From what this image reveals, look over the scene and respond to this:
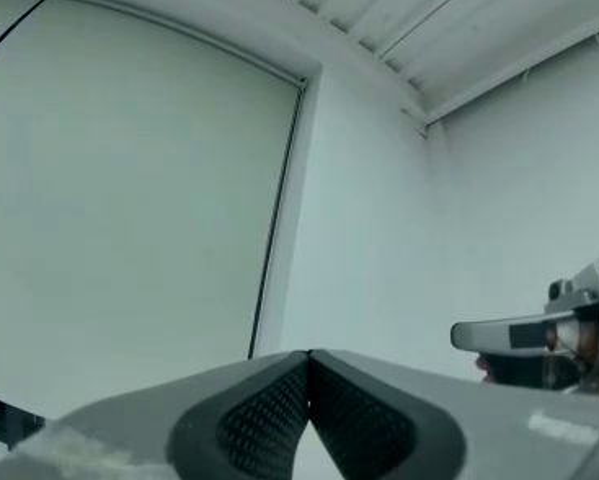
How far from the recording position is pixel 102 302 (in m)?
0.755

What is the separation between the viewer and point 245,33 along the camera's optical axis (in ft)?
3.646

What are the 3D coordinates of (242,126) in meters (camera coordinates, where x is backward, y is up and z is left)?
(-1.166, 0.582, 0.295)

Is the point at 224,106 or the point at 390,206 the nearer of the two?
the point at 224,106

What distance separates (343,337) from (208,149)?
103.9 cm

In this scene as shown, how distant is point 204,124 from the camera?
3.497 ft

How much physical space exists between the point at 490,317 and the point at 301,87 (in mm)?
1775

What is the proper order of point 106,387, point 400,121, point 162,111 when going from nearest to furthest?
point 106,387, point 162,111, point 400,121

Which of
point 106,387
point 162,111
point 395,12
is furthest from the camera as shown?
point 395,12

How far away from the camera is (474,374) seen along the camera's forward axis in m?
1.123

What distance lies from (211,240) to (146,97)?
76.3 centimetres

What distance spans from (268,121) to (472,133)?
1.439 metres

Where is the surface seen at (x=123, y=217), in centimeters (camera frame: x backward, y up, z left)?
(-84.0, 7.7, 69.2)

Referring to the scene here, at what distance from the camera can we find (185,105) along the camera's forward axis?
3.377 feet

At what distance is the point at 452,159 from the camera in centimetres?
156.7

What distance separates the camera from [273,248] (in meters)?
1.112

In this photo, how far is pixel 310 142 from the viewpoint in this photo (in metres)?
1.109

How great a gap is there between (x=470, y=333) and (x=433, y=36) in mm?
1851

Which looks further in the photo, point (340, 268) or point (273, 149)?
point (273, 149)

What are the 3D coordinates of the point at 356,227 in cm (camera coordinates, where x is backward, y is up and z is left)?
(-115.9, 5.7, -27.4)

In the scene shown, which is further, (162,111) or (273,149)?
(273,149)

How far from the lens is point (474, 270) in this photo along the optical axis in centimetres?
130.2

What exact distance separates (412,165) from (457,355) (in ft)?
4.013
